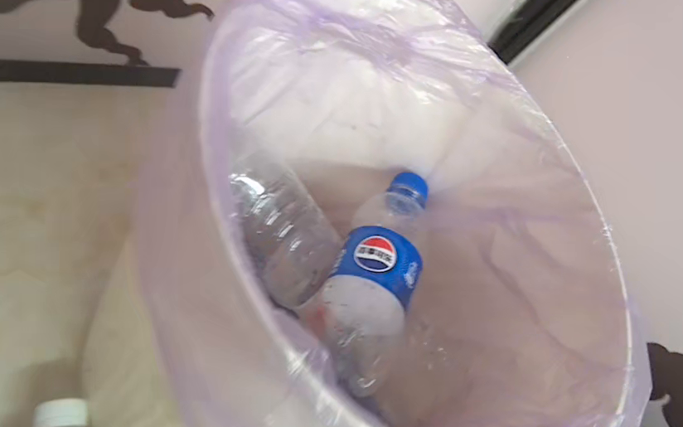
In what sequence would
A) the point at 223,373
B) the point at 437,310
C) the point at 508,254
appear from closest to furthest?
the point at 223,373
the point at 508,254
the point at 437,310

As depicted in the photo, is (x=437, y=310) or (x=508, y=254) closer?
(x=508, y=254)

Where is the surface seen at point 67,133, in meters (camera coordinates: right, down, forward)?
(-0.241, -0.068, 0.502)

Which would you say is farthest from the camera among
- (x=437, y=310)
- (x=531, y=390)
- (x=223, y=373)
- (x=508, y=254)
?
(x=437, y=310)

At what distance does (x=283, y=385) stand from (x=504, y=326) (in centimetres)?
23.0

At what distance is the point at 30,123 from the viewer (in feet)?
1.605

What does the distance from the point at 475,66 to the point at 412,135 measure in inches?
2.90

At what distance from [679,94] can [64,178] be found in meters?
0.753

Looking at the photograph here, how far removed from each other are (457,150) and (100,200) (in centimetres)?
30.7

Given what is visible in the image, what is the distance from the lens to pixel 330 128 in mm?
417

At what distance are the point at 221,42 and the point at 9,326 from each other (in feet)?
0.972

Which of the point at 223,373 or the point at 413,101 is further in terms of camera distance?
the point at 413,101

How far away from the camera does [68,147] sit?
1.631 feet

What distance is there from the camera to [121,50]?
576 millimetres

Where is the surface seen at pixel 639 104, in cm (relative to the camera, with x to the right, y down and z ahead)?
(43.3, -15.0, 77.4)

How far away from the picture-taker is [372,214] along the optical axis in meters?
0.395

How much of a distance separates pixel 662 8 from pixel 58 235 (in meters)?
0.782

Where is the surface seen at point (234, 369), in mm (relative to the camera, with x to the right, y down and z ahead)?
(-37, 51, 205)

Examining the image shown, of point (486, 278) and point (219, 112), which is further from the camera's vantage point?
point (486, 278)

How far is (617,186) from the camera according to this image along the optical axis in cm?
81.2

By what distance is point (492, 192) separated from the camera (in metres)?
0.403

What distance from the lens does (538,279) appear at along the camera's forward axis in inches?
14.40

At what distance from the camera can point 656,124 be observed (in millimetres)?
760
